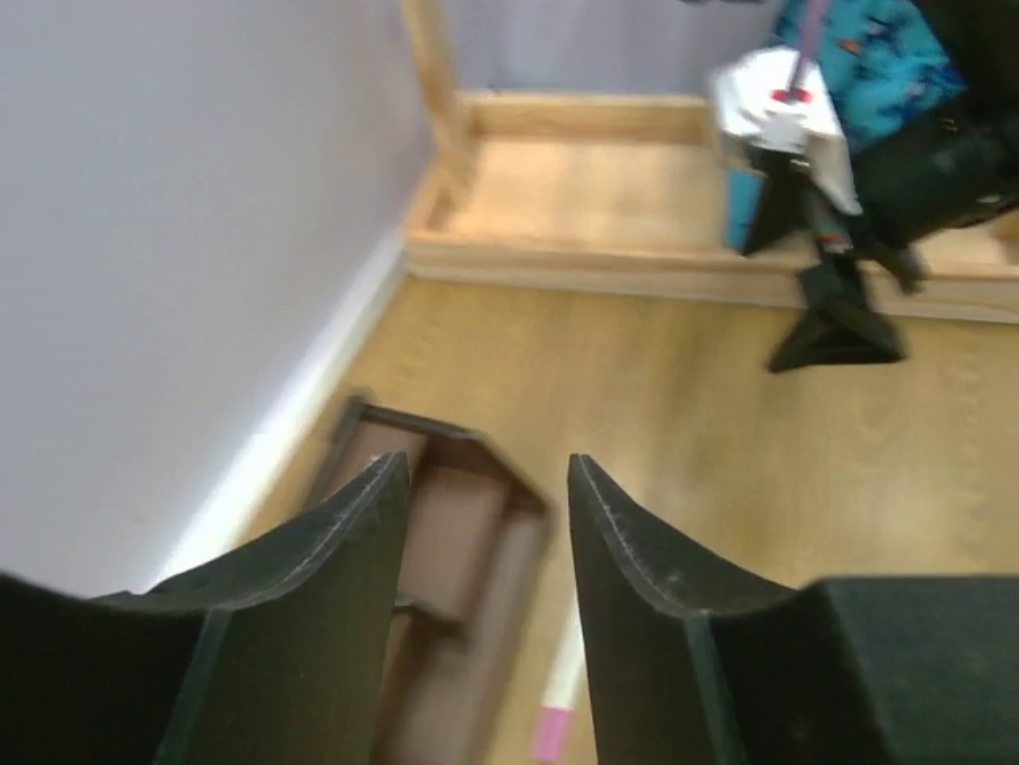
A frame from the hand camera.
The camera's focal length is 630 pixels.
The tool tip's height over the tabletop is 31.1 cm.
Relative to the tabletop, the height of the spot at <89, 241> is 19.0 cm.
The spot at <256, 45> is 20.3 cm above the tabletop.
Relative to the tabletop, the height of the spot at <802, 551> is 0.0 cm.
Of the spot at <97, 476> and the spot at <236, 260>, the spot at <97, 476> is lower.
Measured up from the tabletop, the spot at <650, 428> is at 0.0 cm.
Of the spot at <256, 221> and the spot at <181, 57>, the spot at <181, 57> is higher.
